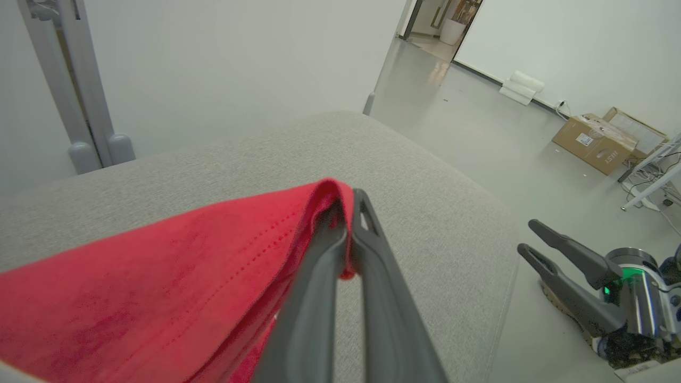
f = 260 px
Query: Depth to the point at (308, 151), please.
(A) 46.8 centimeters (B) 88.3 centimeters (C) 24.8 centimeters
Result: (A) 46.8 centimeters
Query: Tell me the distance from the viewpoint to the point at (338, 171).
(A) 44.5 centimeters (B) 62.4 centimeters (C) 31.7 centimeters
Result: (A) 44.5 centimeters
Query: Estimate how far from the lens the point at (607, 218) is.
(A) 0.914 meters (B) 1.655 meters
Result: (B) 1.655 meters
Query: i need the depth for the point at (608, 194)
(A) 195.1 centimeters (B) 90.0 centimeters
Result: (A) 195.1 centimeters
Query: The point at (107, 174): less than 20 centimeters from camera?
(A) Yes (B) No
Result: (B) No
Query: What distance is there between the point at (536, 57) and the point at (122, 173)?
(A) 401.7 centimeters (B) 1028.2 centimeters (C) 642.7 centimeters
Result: (A) 401.7 centimeters
